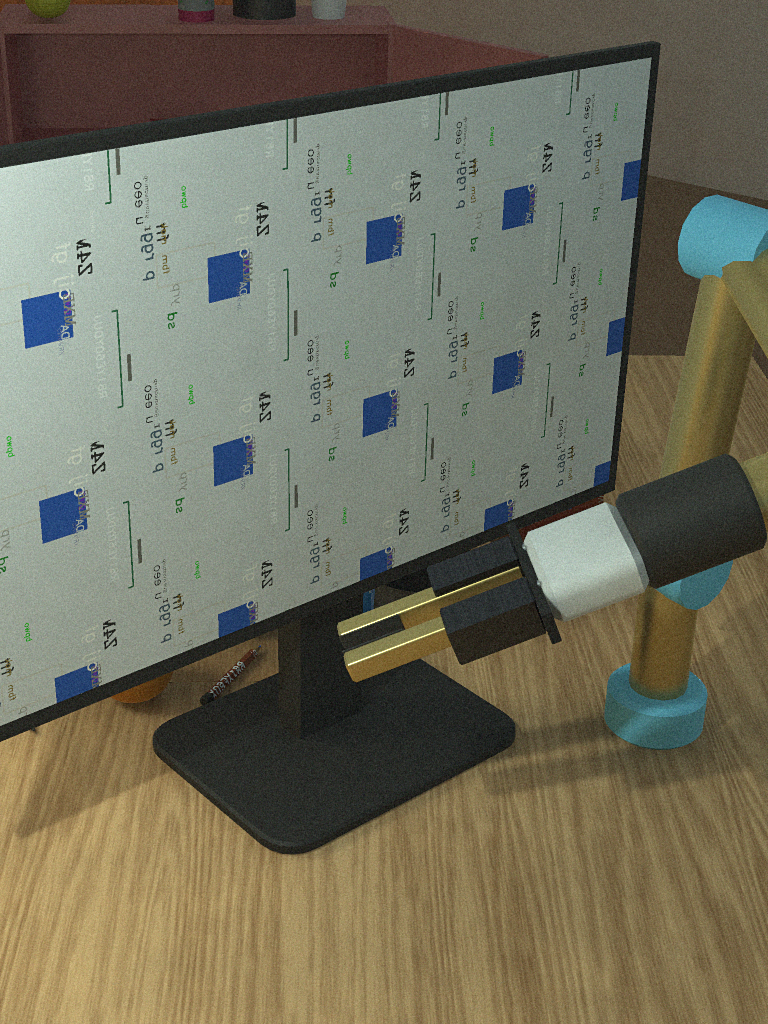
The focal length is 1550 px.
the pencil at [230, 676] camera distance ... 1158 mm
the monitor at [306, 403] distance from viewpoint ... 956 mm
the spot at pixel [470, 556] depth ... 894 mm
